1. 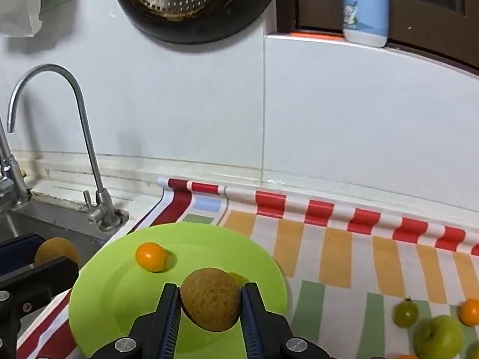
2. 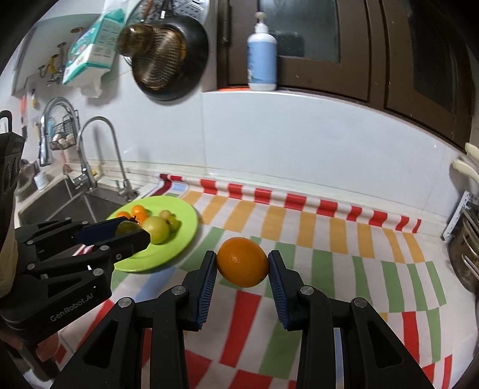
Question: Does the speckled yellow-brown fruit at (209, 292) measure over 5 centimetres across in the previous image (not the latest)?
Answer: no

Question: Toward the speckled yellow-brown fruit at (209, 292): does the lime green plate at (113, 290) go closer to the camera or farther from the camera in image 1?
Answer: closer

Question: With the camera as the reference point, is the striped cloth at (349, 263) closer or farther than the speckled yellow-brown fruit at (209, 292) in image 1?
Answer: farther

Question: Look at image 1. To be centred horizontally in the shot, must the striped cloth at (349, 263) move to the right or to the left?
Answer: left

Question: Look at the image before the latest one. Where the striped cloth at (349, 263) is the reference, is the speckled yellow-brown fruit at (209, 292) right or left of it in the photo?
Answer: left

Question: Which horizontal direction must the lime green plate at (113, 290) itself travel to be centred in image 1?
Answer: right

